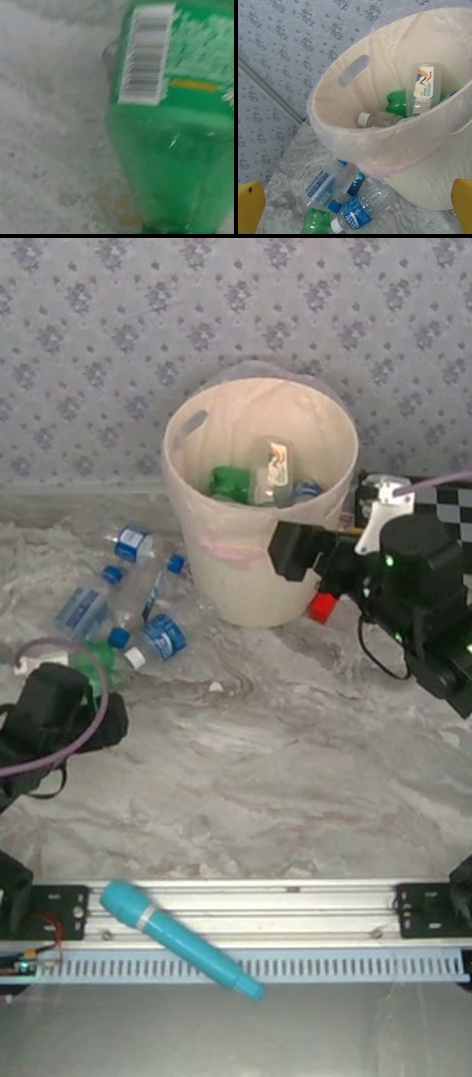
10 inches: is the spot at (68, 81) farther than that from the camera? Reply YES or NO.
NO
How far away does the spot at (219, 177) sit from the point where this was shot in inches? Leave out the unit.
5.8
Find the real distance, not the image one, between the spot at (22, 141) and the spot at (222, 163). (in inches) Leave out the unit.
3.4
Give me the range from the camera to the spot at (22, 141). (in inches) Leave out the unit.
7.7
How long would a straight line from the spot at (18, 144) to the spot at (68, 81) be in inches? Leave out the unit.
1.2
